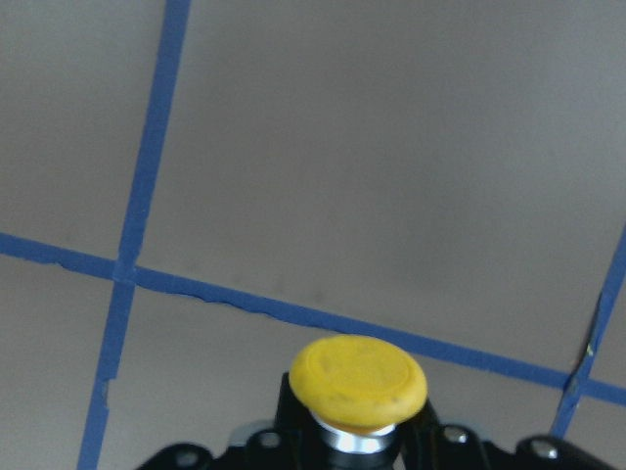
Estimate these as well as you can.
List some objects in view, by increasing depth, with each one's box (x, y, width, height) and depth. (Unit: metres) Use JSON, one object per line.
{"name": "blue tape", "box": [0, 233, 114, 46], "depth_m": 0.210}
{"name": "blue tape", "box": [77, 0, 113, 470], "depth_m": 0.211}
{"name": "blue tape", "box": [136, 267, 432, 122], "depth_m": 0.217}
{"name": "blue tape", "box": [551, 227, 75, 211], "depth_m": 0.244}
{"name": "blue tape", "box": [582, 380, 44, 26], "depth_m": 0.246}

